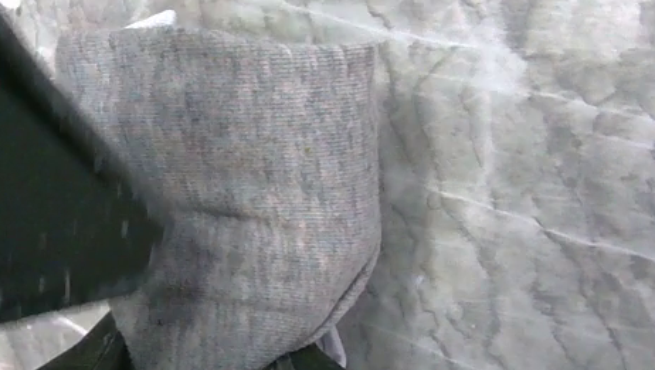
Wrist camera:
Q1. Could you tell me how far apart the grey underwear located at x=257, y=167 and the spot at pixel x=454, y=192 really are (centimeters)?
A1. 5.2 centimeters

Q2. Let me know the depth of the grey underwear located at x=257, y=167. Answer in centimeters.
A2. Maybe 9.5 centimeters.

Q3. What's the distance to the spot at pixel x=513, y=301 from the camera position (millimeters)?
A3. About 131 millimeters.

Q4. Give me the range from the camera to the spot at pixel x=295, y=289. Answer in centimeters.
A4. 9.9 centimeters from the camera.

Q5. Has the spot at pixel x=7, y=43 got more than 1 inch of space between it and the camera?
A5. yes

